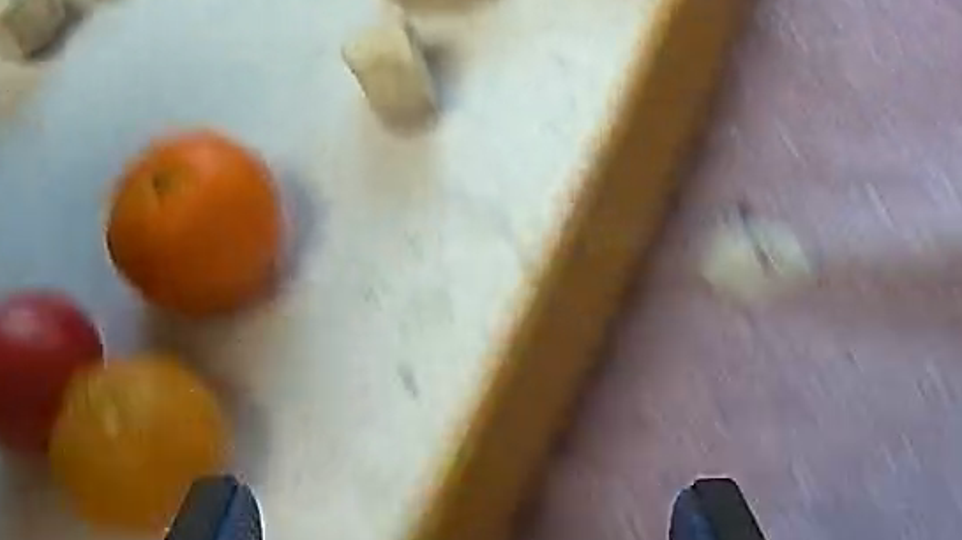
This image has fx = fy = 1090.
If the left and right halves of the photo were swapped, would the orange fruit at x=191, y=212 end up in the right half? Yes.
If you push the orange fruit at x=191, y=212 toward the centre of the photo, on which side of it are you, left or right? Left.
